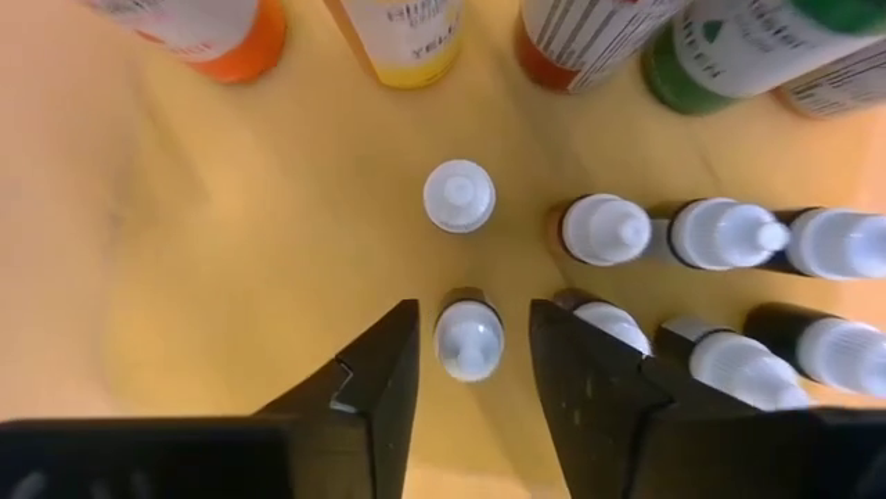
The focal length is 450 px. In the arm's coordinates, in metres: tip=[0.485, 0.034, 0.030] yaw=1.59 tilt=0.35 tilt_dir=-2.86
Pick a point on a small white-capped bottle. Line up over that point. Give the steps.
Small white-capped bottle: pixel (468, 337)
Going straight down, the gripper lands at: (484, 326)
Offset right in the image ≈ -0.003 m
Offset up in the image ≈ -0.002 m
Image right, in the arm's axes = (cos(yaw), sin(yaw)) = (cos(1.59), sin(1.59)) = (-0.019, 1.000)
Image up, in the arm's axes = (-sin(yaw), cos(yaw)) = (-1.000, -0.019)
Move = offset right × image right + offset up × image up = -0.003 × (-0.019, 1.000) + (-0.002) × (-1.000, -0.019) = (0.002, -0.003) m
Target = tip + move = (0.485, 0.034) + (0.002, -0.003) = (0.487, 0.031) m
Distance to move = √(0.002² + (-0.003)²) = 0.004 m
Lined up already (within 0.02 m)? 0.004 < 0.02, so yes
